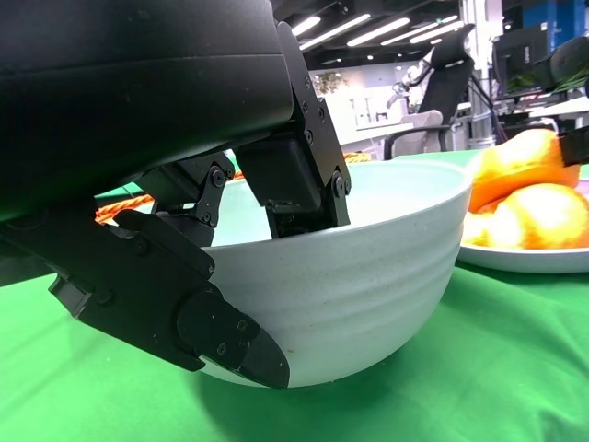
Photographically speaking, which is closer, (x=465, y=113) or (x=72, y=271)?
(x=72, y=271)

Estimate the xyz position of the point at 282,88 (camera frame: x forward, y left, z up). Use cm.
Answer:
(7.6, 0.4, 2.8)

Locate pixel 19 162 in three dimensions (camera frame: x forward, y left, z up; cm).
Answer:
(4.5, 3.6, 0.8)

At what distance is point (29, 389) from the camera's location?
23.0 cm

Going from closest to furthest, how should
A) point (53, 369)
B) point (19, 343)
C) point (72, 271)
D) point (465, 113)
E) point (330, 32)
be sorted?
1. point (72, 271)
2. point (53, 369)
3. point (19, 343)
4. point (465, 113)
5. point (330, 32)

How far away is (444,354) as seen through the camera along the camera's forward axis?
191 mm

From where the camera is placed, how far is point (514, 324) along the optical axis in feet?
0.66

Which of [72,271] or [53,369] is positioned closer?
[72,271]

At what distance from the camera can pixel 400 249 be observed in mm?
104

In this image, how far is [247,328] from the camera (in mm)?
88

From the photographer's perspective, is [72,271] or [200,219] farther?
[200,219]

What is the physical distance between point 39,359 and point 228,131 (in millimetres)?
297

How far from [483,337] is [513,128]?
3127 millimetres

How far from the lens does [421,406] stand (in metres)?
0.16

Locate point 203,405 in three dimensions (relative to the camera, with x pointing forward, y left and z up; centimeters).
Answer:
(18.9, 5.1, -9.7)

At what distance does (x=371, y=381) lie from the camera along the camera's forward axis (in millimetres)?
185

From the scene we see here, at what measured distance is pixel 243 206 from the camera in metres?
0.24

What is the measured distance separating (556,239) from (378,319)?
7.86 inches

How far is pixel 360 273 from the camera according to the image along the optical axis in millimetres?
102

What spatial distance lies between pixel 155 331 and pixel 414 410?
5.34 inches

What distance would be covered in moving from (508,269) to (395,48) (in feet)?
19.23

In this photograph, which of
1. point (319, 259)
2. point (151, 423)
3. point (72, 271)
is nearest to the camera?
point (72, 271)

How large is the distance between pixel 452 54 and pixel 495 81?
0.77 metres
